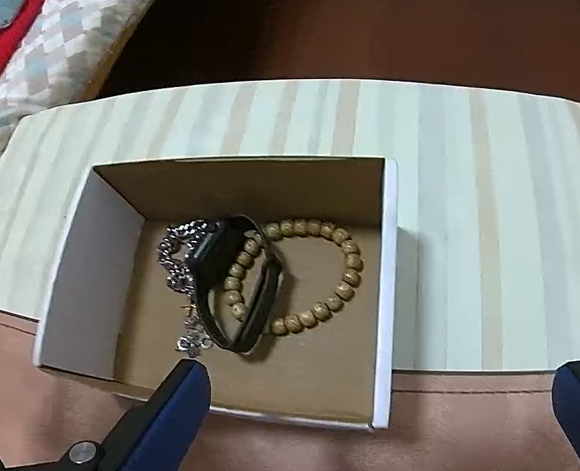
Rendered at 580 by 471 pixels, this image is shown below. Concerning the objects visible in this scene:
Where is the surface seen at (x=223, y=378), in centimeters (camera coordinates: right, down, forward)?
(-4.2, 8.3, 23.2)

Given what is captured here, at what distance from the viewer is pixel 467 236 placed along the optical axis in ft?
0.772

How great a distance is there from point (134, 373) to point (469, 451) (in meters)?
0.209

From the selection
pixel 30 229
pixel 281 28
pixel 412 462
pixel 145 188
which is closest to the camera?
pixel 412 462

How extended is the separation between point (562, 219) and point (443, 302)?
0.100 meters

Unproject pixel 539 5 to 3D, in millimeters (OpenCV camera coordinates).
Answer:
(708, -718, 935)

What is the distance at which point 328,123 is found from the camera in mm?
293

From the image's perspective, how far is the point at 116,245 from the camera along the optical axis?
25.8cm

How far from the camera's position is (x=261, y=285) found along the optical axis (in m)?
0.225

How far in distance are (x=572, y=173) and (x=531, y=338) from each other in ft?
0.411

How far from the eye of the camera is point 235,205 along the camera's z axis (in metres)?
0.250

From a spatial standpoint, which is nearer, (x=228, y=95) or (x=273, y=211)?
(x=273, y=211)

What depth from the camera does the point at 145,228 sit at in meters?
0.286

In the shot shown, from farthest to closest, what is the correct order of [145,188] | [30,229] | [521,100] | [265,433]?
[30,229]
[521,100]
[145,188]
[265,433]

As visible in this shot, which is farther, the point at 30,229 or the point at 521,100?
the point at 30,229

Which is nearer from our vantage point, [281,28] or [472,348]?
[472,348]

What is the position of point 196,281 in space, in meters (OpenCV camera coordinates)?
(-0.055, 0.026, 0.235)

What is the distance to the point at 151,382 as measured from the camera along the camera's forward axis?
242 mm

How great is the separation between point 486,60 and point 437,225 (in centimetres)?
85.1

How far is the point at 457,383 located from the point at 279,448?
107 mm

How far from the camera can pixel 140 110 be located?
13.63 inches

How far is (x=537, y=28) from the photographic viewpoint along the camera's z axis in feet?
2.930

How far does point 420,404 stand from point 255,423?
0.094 meters
